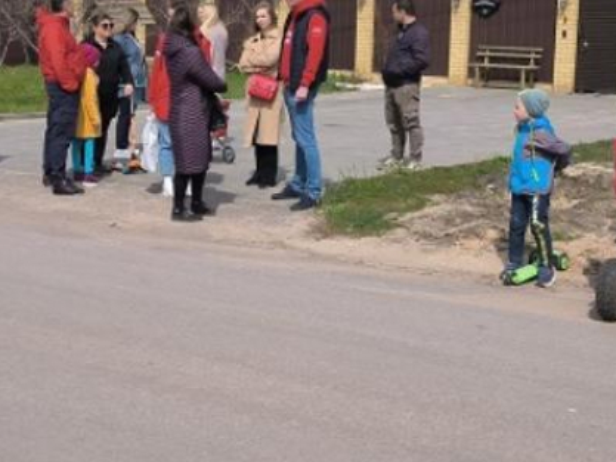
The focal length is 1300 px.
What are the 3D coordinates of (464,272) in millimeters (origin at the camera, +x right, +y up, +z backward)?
(1130, -297, -9560)

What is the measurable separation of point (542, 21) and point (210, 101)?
56.5 feet

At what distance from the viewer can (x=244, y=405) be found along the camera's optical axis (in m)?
6.06

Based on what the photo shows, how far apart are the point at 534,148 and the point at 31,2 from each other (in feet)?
73.7

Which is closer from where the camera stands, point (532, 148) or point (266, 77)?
point (532, 148)

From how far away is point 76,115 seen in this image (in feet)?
40.3

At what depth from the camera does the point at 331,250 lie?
33.5ft

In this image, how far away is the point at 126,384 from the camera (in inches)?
249

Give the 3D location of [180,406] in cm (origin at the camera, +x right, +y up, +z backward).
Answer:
(-59, -81, -600)

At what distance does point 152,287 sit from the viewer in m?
8.61

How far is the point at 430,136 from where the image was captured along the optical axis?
17.7m

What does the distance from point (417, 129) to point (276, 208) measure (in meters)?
2.35

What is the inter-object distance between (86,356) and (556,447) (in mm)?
2519

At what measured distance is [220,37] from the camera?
45.0ft

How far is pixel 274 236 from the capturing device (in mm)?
10607

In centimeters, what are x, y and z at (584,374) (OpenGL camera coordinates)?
(140, -73, -681)

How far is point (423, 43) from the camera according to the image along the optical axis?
12729 millimetres

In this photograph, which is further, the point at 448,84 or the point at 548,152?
the point at 448,84

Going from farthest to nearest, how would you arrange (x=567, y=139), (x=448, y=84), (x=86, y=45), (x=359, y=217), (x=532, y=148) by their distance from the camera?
1. (x=448, y=84)
2. (x=567, y=139)
3. (x=86, y=45)
4. (x=359, y=217)
5. (x=532, y=148)

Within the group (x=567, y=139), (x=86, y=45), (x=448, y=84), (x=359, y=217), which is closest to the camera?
(x=359, y=217)

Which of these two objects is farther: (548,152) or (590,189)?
(590,189)

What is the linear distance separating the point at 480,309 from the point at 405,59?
4.93 m

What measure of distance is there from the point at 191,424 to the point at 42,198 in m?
6.88
